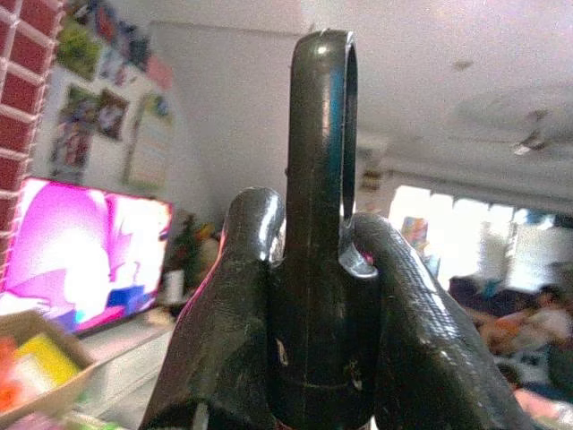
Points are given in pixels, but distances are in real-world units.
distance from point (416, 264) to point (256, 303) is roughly 3.0 centimetres
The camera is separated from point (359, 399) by 6.6 centimetres.
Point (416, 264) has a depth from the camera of 6.8 centimetres.
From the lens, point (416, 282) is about 6.3 centimetres away.
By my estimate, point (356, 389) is 6.6 centimetres from the camera.
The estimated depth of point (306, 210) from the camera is 6.4 centimetres.
